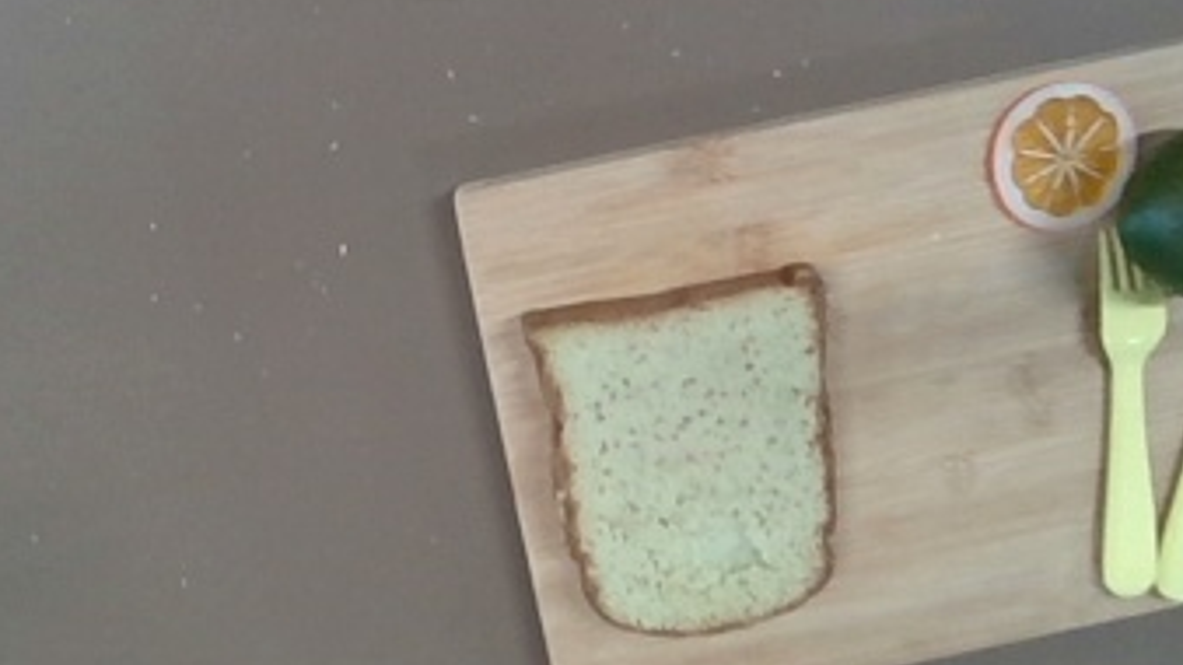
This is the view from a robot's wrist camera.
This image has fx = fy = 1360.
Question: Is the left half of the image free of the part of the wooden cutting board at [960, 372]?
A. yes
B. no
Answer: A.

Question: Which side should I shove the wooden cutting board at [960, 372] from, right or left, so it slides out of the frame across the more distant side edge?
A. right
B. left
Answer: A.

